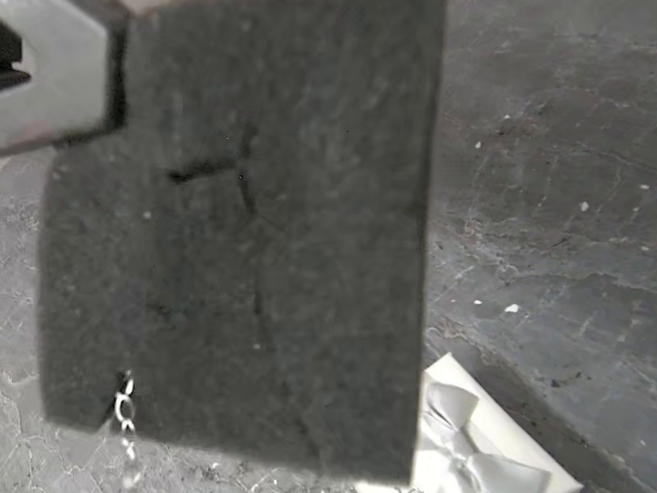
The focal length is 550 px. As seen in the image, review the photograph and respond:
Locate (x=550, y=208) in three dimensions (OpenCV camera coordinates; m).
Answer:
(0.115, -0.016, 0.380)

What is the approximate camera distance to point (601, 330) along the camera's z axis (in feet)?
1.10

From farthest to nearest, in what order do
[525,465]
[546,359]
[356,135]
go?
[546,359] → [525,465] → [356,135]

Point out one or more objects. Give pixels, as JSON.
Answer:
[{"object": "necklace", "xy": [127, 492]}]

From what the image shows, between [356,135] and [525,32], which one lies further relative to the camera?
[525,32]

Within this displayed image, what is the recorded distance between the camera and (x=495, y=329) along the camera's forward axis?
34.4cm

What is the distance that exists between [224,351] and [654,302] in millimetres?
307

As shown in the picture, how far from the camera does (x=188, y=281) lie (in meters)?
0.08

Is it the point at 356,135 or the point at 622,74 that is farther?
the point at 622,74

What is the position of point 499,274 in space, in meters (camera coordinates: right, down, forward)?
(0.088, 0.018, 0.362)

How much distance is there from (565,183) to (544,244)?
0.131 feet

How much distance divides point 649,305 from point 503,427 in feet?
0.35

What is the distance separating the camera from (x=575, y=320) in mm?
340

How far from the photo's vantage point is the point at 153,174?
0.08 meters

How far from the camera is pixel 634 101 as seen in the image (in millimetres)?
408

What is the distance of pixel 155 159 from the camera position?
3.06 inches

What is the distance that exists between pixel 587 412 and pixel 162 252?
284 mm

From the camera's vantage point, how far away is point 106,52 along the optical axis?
0.246 ft
